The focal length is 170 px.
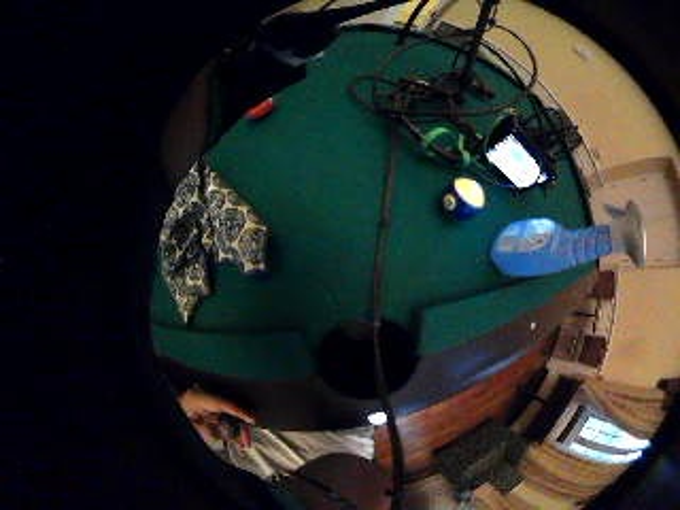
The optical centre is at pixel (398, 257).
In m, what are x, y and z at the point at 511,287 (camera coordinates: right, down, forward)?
(0.160, 0.044, 0.212)

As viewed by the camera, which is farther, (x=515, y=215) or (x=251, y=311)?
(x=515, y=215)

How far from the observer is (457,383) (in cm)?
19.0

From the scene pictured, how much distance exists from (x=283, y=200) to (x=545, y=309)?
0.456 metres

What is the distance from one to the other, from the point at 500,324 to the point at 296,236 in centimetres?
28.0

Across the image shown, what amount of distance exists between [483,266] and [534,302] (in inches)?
4.72

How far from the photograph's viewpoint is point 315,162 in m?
0.185

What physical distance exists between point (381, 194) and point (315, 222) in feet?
0.284

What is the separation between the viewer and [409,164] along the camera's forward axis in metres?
0.229

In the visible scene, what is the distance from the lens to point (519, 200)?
0.919 ft

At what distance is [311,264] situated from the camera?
0.581ft

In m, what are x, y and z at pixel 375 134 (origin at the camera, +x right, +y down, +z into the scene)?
(-0.035, -0.181, 0.215)

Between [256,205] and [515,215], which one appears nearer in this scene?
[256,205]

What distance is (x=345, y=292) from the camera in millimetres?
184

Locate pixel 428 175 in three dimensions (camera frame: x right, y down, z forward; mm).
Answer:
(43, -119, 233)

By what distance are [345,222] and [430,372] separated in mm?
213

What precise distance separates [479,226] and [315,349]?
273 millimetres

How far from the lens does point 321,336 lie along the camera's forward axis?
16.9 cm

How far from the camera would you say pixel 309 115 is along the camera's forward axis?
187 millimetres

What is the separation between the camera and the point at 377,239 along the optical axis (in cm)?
20.1
